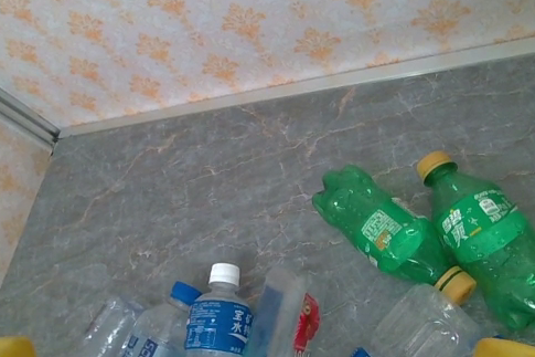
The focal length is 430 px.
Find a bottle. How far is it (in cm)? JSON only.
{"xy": [526, 282], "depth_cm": 30.7}
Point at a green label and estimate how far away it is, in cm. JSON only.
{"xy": [464, 232], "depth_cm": 33.8}
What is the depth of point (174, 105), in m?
0.695
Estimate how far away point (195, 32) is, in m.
0.551
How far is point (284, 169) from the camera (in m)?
0.520
